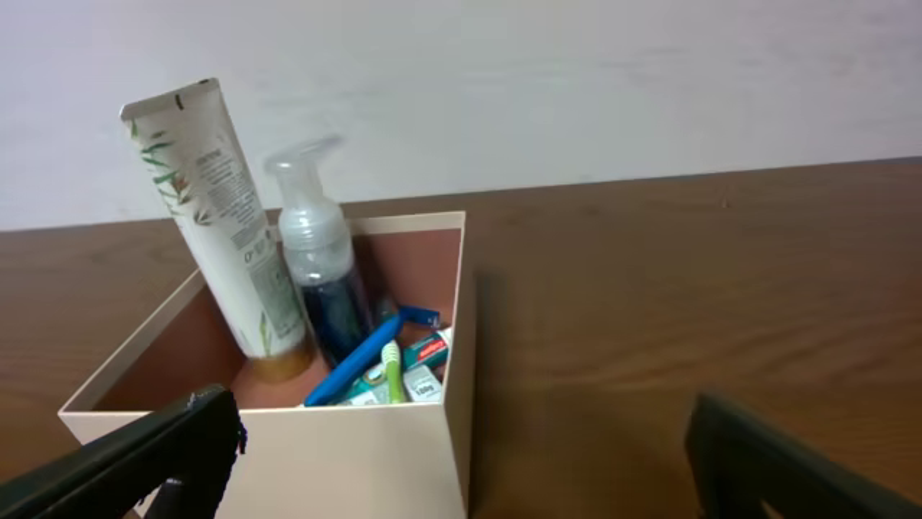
The arm's lateral step to align the jaws with the white bottle near (x=311, y=222) is nine centimetres to the left.
The forward offset of the white bottle near (x=311, y=222) from the gripper's fingertips along the approach axis is twenty centimetres.
